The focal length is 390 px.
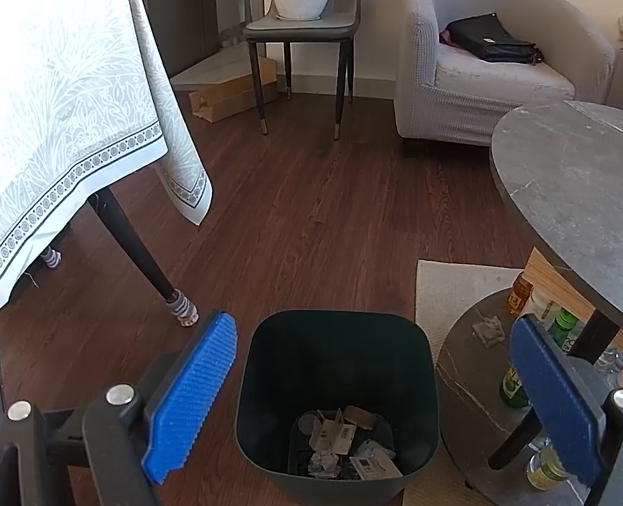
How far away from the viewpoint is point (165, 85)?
19.65 inches

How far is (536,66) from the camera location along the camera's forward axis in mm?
1090

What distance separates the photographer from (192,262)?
997 millimetres

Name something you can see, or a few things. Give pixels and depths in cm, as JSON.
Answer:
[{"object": "dark green bin", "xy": [335, 399], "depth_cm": 65.8}, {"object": "wooden floor", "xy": [309, 207], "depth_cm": 114.6}]

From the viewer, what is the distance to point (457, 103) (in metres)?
1.081

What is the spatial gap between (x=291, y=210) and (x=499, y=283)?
2.003 feet

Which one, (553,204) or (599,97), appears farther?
(599,97)

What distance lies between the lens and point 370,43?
1.573 m

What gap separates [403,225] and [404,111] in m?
0.398

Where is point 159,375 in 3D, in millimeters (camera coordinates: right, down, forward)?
(-39, 31, 91)

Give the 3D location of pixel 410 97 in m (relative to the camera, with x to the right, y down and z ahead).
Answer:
(0.302, -0.482, 1.121)

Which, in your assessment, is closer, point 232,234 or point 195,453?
point 195,453

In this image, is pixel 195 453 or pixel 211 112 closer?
pixel 195 453

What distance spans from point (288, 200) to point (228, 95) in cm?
91.6

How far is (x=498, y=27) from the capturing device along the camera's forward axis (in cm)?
121.6

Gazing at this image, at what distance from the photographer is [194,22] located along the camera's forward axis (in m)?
2.259

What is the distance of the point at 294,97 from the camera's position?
180.9cm

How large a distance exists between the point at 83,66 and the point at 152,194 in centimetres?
91.2
